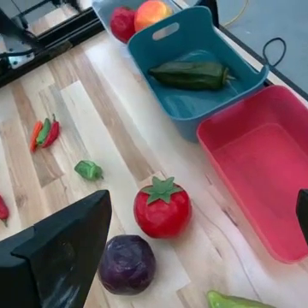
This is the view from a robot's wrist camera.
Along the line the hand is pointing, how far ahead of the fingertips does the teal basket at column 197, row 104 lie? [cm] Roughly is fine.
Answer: 34 centimetres along the approach axis.
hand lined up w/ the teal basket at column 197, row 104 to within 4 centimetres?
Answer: Yes
